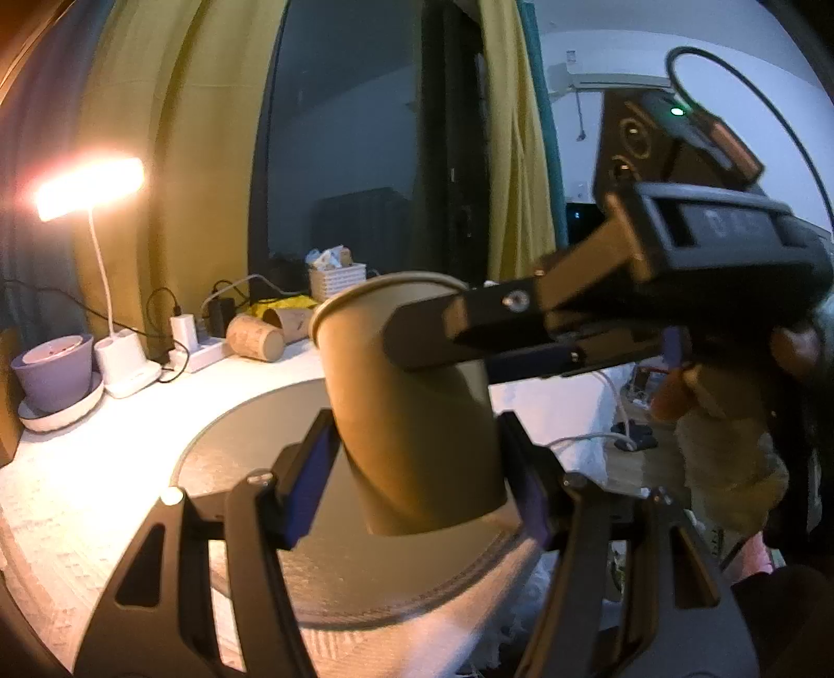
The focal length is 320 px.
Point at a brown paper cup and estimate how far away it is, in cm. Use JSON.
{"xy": [418, 434], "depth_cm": 8.7}
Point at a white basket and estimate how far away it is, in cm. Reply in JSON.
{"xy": [326, 283], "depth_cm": 60.0}
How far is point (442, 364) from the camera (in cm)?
8.4
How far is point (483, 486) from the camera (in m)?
0.086
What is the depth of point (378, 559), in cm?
15.4
